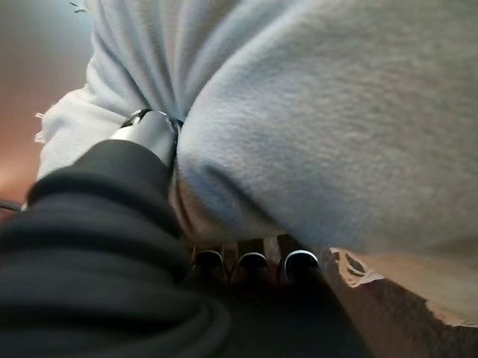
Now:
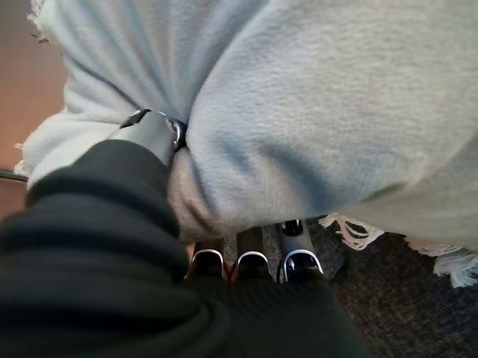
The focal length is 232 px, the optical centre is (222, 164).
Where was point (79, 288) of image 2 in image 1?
on the gripper
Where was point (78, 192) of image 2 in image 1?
on the gripper
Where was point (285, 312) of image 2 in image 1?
on the gripper
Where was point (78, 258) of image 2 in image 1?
on the gripper
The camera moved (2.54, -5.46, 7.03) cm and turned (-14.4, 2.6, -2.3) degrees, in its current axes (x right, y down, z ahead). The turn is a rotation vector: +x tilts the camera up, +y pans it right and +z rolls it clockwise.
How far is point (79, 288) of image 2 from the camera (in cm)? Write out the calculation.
Same point in image 1: it moves with the camera, so can't triangulate
Estimated depth ≈ 4.2 cm
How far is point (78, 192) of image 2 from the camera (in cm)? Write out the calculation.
Same point in image 1: it moves with the camera, so can't triangulate
Estimated depth ≈ 5.1 cm
